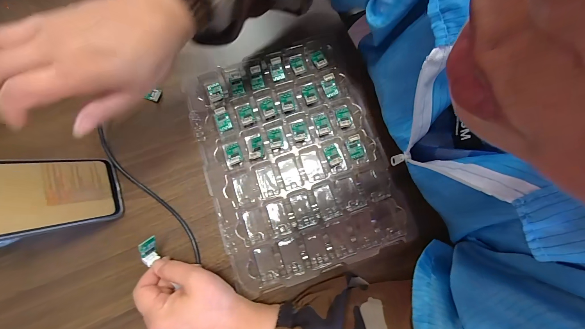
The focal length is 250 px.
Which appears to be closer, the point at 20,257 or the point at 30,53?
the point at 30,53

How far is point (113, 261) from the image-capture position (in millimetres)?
289

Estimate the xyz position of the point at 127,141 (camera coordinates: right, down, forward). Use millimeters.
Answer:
(-215, -30, 321)

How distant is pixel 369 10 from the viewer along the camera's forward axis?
0.779ft

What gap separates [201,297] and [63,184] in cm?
19.2

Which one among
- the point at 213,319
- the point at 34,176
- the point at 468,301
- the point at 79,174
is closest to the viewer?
the point at 468,301

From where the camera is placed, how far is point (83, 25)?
17.6cm

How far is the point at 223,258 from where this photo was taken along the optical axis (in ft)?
0.95

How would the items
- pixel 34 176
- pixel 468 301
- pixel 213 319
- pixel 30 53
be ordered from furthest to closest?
pixel 34 176
pixel 213 319
pixel 468 301
pixel 30 53

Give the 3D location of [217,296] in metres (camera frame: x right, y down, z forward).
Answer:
(-0.071, 0.125, 0.234)

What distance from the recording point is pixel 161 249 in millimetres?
292

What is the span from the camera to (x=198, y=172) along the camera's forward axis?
1.019 ft

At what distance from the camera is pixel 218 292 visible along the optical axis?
9.33 inches

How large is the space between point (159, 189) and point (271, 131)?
157 millimetres

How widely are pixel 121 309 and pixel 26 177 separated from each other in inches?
6.62

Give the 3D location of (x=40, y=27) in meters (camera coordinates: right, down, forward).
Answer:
(-0.173, -0.094, 0.169)

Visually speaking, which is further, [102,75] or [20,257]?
[20,257]

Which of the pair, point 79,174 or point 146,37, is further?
point 79,174

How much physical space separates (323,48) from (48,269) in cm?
42.9

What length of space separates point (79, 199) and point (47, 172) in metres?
0.04

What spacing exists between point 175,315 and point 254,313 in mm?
70

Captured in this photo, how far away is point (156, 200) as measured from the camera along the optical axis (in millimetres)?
303

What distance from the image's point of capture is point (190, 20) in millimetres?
200
